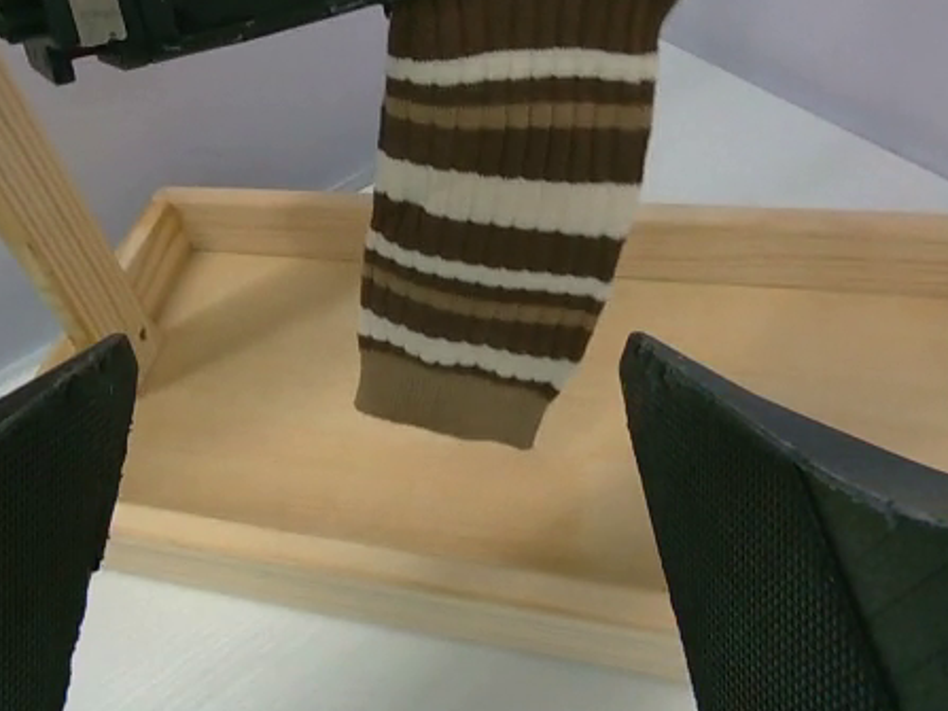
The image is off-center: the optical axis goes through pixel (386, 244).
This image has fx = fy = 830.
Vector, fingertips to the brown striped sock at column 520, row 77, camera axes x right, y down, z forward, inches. (1.3, -2.4, 2.0)
